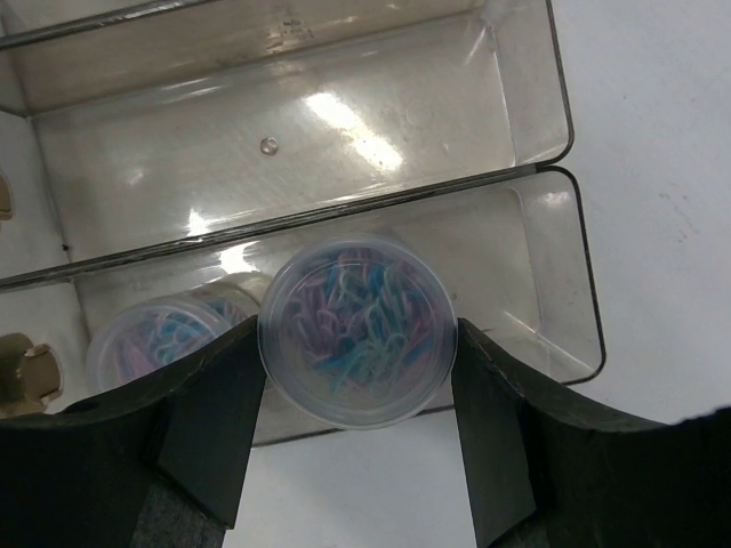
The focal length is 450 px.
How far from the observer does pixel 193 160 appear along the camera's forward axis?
211 millimetres

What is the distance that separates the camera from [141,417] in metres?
0.071

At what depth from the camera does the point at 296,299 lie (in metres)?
0.136

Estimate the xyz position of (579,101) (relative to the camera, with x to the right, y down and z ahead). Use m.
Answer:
(0.095, -0.079, 0.206)

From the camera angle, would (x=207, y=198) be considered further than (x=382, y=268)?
Yes

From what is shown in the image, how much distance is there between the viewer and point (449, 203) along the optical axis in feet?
0.690

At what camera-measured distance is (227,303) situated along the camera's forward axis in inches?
7.56

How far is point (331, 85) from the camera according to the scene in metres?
0.206

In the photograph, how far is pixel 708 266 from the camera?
0.697ft

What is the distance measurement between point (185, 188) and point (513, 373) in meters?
0.178

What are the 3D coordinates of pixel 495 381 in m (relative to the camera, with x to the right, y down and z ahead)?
(0.025, 0.022, 0.091)

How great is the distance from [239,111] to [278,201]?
1.78 inches

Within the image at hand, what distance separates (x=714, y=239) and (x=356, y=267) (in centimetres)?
18.4

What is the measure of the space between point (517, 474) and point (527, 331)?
0.488ft

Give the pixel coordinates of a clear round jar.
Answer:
(358, 332)

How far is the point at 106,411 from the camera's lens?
7.2 centimetres

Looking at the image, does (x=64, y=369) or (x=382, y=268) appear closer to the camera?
(x=382, y=268)

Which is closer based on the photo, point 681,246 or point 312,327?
point 312,327

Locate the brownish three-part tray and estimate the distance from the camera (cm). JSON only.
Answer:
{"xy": [343, 147], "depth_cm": 20.9}
